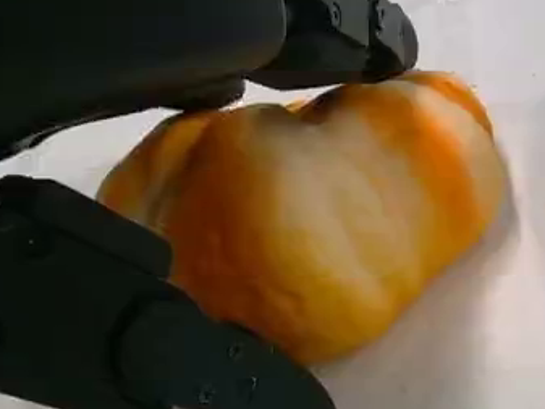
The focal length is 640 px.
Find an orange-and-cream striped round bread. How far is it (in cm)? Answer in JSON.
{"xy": [311, 215], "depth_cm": 12.9}
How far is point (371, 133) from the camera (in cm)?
14.0
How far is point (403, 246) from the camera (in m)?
0.139
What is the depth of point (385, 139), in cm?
14.1
